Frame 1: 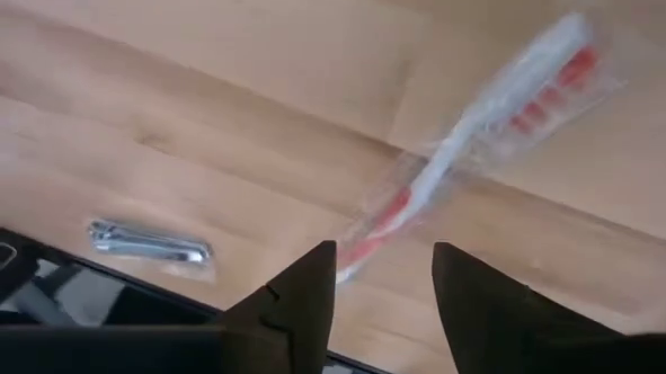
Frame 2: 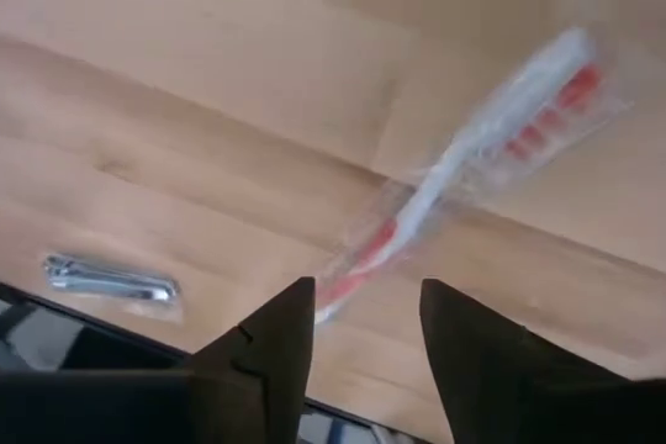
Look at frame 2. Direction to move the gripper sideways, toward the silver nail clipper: left.
